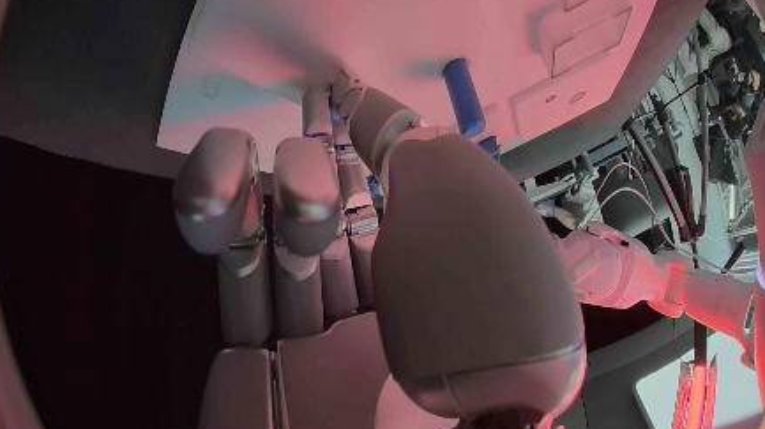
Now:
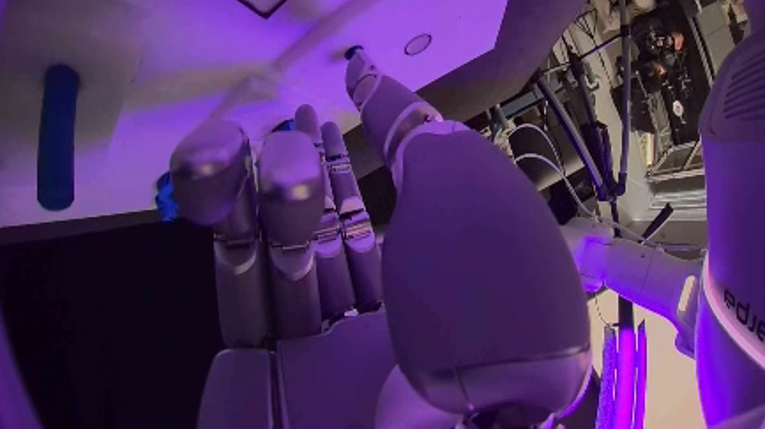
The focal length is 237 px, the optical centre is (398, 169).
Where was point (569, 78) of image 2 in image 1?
[655, 125]
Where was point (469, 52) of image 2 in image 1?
[594, 103]
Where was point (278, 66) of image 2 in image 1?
[514, 100]
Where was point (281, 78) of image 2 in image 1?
[510, 107]
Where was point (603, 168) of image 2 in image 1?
[685, 210]
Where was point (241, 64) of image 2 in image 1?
[502, 94]
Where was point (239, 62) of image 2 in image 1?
[502, 92]
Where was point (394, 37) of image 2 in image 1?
[569, 93]
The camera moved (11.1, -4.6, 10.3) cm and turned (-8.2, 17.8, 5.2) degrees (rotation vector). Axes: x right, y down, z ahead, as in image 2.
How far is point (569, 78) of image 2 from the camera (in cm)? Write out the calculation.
Same point in image 1: (655, 125)
Lens distortion: too large to triangulate
Depth ~ 65.3 cm
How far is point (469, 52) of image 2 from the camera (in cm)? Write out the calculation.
Same point in image 1: (594, 103)
Lens distortion: too large to triangulate
Depth ~ 24.0 cm
